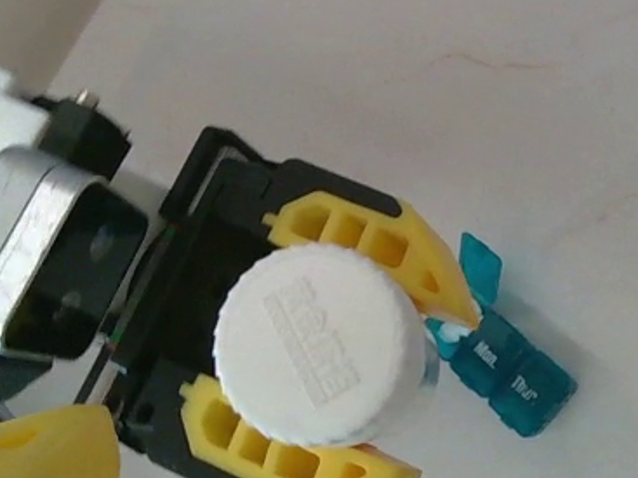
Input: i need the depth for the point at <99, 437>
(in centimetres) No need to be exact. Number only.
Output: 10
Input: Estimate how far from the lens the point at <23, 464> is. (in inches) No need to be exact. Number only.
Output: 3
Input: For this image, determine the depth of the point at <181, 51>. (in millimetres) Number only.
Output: 605
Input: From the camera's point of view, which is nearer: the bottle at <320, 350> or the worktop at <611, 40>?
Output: bottle
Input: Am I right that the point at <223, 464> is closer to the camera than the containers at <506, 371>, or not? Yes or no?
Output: yes
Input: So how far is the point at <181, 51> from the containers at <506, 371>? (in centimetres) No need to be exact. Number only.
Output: 41
